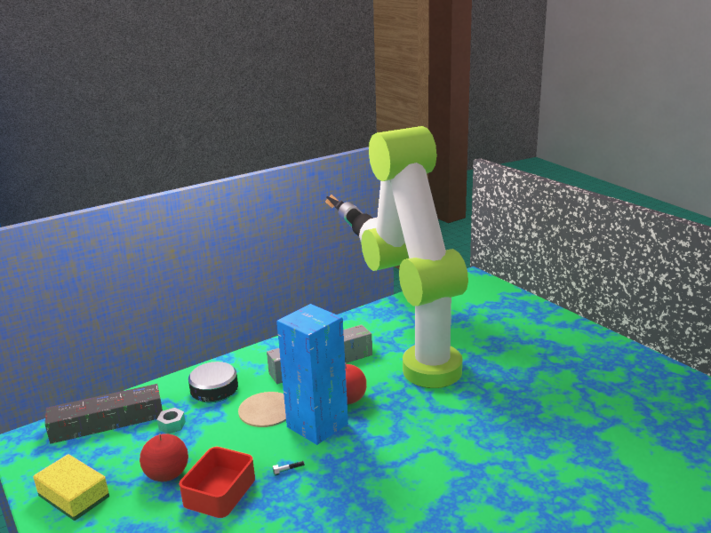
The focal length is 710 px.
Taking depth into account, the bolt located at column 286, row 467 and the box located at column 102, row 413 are 13.0 in apart.
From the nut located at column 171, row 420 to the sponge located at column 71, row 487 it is 7.8 in.
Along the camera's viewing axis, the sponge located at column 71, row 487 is 39.2 in out.
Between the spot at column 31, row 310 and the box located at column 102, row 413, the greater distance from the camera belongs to the spot at column 31, row 310.
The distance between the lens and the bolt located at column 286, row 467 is 41.7 in.
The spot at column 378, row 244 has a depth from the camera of 52.3 in.
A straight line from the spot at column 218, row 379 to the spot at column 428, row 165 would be 20.4 in long.
